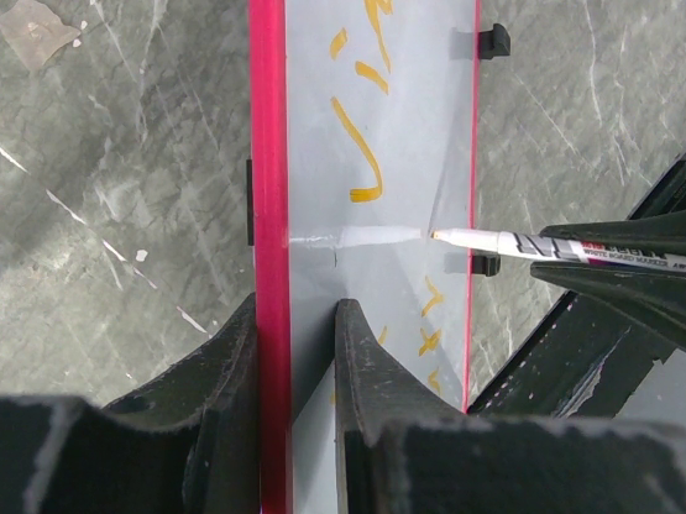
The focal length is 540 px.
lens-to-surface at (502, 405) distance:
42.5 cm
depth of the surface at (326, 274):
13.7 cm
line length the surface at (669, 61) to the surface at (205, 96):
38.4 cm
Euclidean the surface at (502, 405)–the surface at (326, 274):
33.5 cm
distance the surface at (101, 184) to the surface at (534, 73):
31.0 cm
